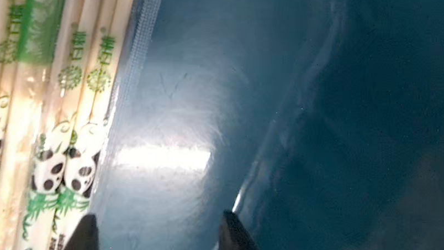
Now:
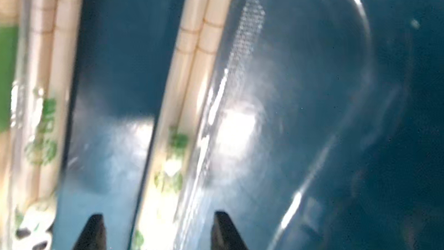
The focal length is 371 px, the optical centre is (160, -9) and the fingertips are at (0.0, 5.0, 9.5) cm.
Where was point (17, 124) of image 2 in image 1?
[57, 55]
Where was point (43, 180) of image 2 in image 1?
[67, 103]
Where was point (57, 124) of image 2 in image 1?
[85, 53]
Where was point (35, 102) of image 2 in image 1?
[69, 34]
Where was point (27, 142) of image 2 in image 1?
[60, 69]
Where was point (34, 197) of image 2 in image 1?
[59, 119]
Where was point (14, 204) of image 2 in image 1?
[43, 127]
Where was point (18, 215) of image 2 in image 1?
[43, 138]
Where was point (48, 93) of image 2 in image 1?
[79, 27]
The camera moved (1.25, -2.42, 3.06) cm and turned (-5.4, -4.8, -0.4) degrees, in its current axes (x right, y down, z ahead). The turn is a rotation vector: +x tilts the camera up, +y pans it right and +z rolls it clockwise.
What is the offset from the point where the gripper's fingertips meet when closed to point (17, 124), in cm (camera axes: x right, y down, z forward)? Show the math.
Same point in image 1: (57, 55)
Lens distortion: small
Corrected for the turn = (57, 55) rotated by (5.4, 4.8, 0.4) degrees = (90, 18)
Shift in y = 18 − 124 = -106 px
Pixels from centre = 18 − (-9) = 27 px
Depth = (focal length × move down − pixels from centre × move ahead) ÷ shift = (371 × (-2.42) − 27 × 3.06) ÷ (-106) = (-897.82 − 82.62) ÷ (-106) = -980.44 ÷ (-106) = 9.2 cm
Right of the camera ≈ -3.6 cm
Down from the camera ≈ 3.1 cm
Offset = (right, down, depth) − fingertips = (-3.6, 3.1, 9.2) − (0.0, 5.0, 9.5) = (-3.6, -1.9, -0.3) cm
Between the fingers? no
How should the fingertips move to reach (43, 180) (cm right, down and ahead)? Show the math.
Same point in image 1: (67, 103)
Lens distortion: small
Corrected for the turn = (67, 103) rotated by (5.4, 4.8, 0.4) degrees = (101, 64)
Shift in y = 64 − 180 = -116 px
Pixels from centre = 64 − (-9) = 73 px
Depth = (focal length × move down − pixels from centre × move ahead) ÷ shift = (371 × (-2.42) − 73 × 3.06) ÷ (-116) = (-897.82 − 223.38) ÷ (-116) = -1121.2 ÷ (-116) = 9.7 cm
Right of the camera ≈ -3.1 cm
Down from the camera ≈ 4.6 cm
Offset = (right, down, depth) − fingertips = (-3.1, 4.6, 9.7) − (0.0, 5.0, 9.5) = (-3.1, -0.4, 0.2) cm
Between the fingers? maybe
